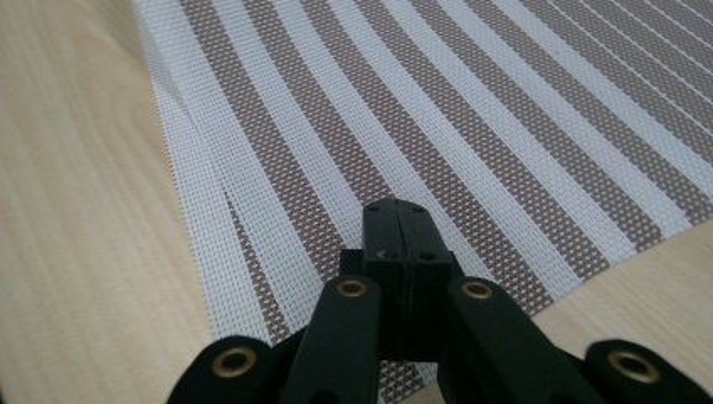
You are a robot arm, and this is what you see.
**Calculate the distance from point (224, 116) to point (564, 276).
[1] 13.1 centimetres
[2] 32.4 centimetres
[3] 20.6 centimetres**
1

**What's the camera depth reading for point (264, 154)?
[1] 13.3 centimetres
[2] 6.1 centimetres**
1

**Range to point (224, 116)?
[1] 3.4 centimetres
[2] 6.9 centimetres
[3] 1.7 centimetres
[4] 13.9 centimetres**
4

